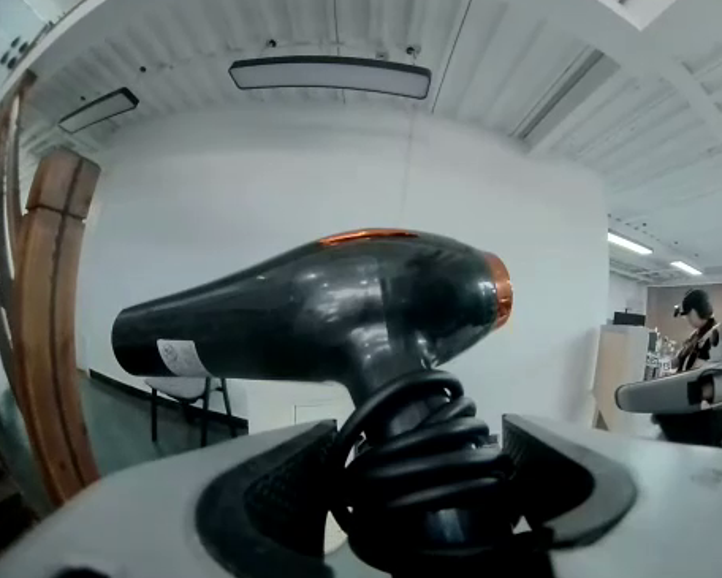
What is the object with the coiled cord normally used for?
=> Drying hair
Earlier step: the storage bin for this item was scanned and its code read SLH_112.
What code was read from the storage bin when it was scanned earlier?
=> The storage bin's code was SLH_112.
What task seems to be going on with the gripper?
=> Picking up or holding a hair dryer
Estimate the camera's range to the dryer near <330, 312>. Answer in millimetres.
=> 109 mm.
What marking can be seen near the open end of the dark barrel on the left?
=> There is a pale label stuck on it.
